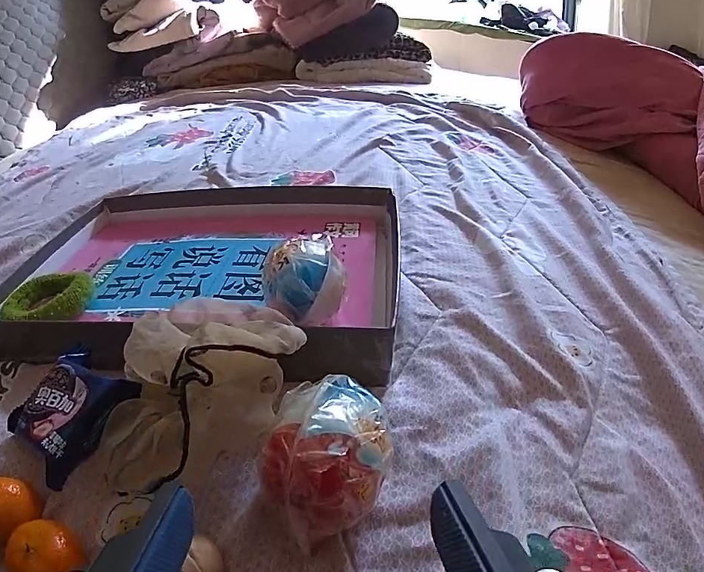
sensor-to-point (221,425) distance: 17.3 centimetres
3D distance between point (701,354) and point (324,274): 26.6 centimetres
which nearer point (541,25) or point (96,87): Point (96,87)
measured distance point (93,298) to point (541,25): 325.7 centimetres
